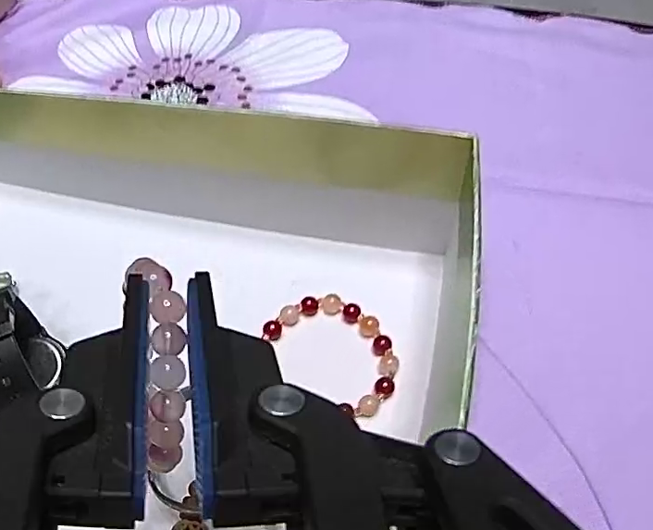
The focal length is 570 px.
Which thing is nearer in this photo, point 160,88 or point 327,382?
point 327,382

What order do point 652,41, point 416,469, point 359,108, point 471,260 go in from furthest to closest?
1. point 652,41
2. point 359,108
3. point 471,260
4. point 416,469

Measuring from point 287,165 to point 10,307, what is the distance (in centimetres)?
12.4

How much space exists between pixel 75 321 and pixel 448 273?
0.17m

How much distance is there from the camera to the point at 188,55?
37.5 cm

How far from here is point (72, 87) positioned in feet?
1.15

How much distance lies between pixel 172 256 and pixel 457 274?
0.13 metres

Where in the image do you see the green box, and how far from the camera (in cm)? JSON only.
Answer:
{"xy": [472, 275], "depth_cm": 17.2}

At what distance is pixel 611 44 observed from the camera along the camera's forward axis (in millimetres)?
383

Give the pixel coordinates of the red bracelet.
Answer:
[332,355]

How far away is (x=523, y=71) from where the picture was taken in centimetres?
35.9

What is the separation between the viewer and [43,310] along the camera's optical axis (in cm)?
24.3

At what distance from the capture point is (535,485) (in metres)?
0.20

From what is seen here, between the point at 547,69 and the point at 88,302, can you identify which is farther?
the point at 547,69

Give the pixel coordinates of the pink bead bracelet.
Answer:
(166, 360)

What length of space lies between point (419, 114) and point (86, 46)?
0.25 meters

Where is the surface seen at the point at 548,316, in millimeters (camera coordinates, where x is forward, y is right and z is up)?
(249, 103, -27)

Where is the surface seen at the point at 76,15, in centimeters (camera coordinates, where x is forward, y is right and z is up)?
(40.7, -20.4, 20.7)

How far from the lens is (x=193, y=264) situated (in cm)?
26.2

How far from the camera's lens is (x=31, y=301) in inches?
9.69
